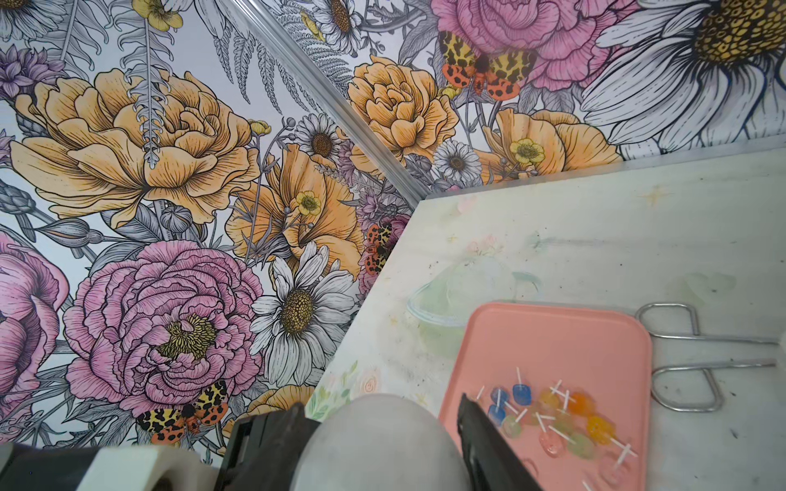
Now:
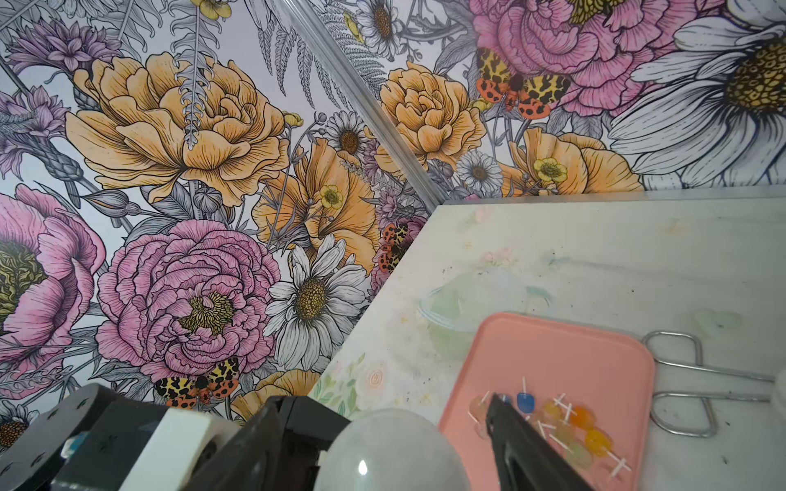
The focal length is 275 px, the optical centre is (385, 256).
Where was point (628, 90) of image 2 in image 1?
[595, 58]
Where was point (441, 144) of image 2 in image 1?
[415, 137]
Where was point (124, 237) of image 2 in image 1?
[88, 267]
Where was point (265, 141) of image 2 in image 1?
[232, 152]
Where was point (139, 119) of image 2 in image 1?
[93, 141]
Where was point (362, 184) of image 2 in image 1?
[340, 187]
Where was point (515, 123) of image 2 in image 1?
[486, 106]
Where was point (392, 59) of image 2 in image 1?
[355, 55]
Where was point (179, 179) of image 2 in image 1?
[143, 201]
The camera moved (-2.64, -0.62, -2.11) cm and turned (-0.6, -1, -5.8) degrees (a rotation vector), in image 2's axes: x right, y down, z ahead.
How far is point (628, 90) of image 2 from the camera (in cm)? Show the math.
In image 1: (595, 58)
Lens distortion: small, but non-square pixels can throw off triangulation
Estimated depth: about 38.1 cm
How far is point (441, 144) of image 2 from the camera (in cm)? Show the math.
In image 1: (415, 137)
Lens distortion: small
Without the rotation = (415, 137) rotated by (0.6, 1, 5.8) degrees = (432, 137)
Shift in x = 432 - 441 = -9 px, too small to triangulate
Estimated depth: about 68.8 cm
